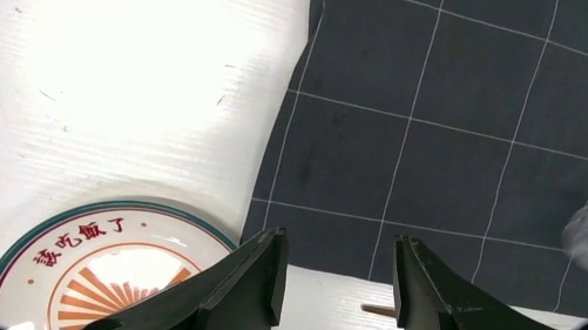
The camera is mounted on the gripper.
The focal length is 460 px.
the dark grey grid cloth near (513, 65) left-right relation to gripper ... right
the patterned plate near (95, 258) horizontal offset from tool tip ... left by 7.5 in
tool tip to the patterned plate near (95, 258) along axis ... 3.8 in
forward reach from the fingertips to the dark grey grid cloth near (513, 65) ... 9.7 in
